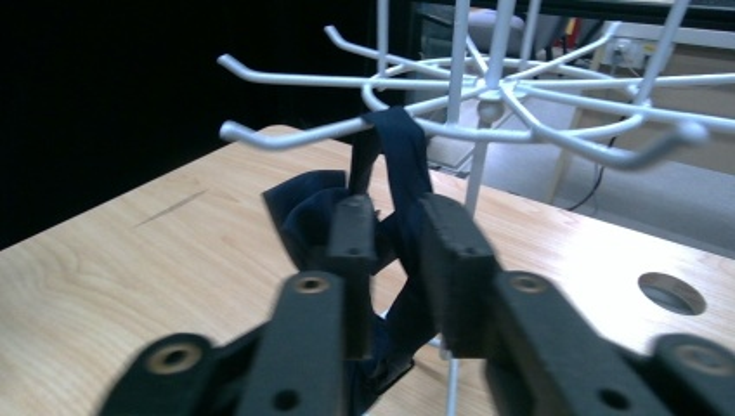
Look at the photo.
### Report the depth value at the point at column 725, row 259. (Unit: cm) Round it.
37 centimeters

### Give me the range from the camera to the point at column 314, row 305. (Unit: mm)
64 millimeters

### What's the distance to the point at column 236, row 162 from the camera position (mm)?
512 millimeters

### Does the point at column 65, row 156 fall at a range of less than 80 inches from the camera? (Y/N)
Y

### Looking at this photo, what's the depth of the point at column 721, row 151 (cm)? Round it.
116 centimeters

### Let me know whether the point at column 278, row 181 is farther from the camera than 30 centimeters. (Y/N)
Y

